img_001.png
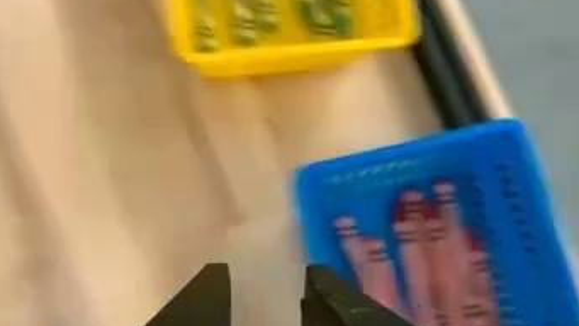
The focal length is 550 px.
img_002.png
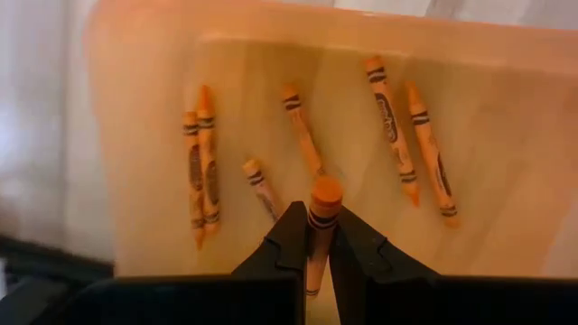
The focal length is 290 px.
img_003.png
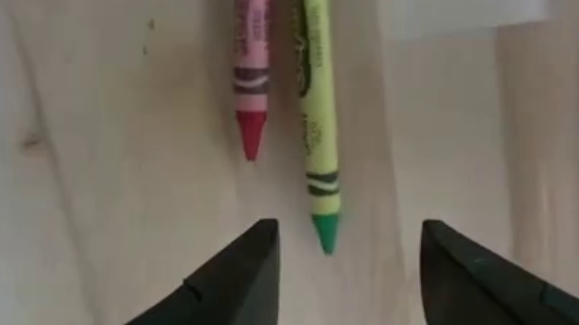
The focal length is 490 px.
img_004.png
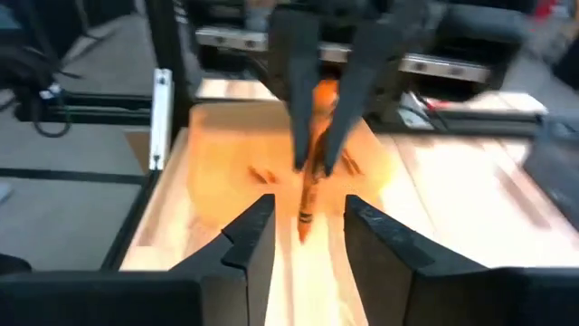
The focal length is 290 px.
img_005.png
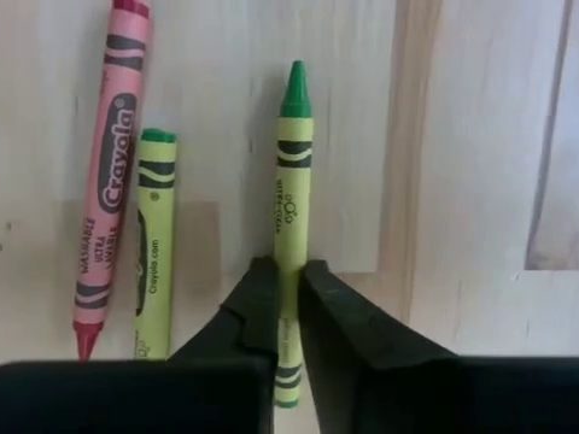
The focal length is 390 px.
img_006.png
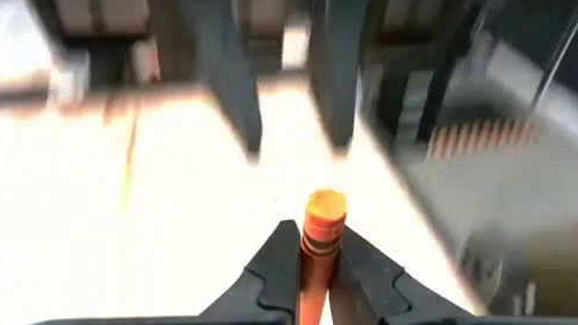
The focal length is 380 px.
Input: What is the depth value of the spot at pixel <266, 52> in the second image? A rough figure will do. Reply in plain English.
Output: The z-distance from the camera to the spot at pixel <266, 52> in the second image is 16 cm.
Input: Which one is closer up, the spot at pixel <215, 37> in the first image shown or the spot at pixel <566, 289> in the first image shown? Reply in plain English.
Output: Between the spot at pixel <215, 37> in the first image shown and the spot at pixel <566, 289> in the first image shown, the lens is nearest to the spot at pixel <566, 289> in the first image shown.
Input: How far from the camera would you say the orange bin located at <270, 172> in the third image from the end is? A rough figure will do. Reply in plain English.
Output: Relative to the camera, the orange bin located at <270, 172> in the third image from the end sits at a depth of 44 cm.
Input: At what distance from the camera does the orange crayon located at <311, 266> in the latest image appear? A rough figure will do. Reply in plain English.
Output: The distance between the lens and the orange crayon located at <311, 266> in the latest image is 8 cm.
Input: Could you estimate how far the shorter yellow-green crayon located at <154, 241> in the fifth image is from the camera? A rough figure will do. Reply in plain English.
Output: The distance from the camera to the shorter yellow-green crayon located at <154, 241> in the fifth image is 10 cm.
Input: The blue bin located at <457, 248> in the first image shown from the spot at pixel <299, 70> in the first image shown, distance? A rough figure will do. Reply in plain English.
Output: In the real scene, the blue bin located at <457, 248> in the first image shown and the spot at pixel <299, 70> in the first image shown are separated by 13 cm, point to point.
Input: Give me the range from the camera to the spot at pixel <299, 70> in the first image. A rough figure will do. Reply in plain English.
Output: The z-distance from the camera to the spot at pixel <299, 70> in the first image is 32 cm.
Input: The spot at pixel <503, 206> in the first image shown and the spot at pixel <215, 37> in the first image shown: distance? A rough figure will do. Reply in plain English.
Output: The segment joining the spot at pixel <503, 206> in the first image shown and the spot at pixel <215, 37> in the first image shown has a length of 17 cm.
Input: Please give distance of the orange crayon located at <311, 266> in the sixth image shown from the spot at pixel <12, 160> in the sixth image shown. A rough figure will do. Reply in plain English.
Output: The orange crayon located at <311, 266> in the sixth image shown and the spot at pixel <12, 160> in the sixth image shown sit about 56 cm from each other.
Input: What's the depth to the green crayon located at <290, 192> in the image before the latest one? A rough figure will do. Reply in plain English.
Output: The picture puts the green crayon located at <290, 192> in the image before the latest one at a depth of 10 cm.
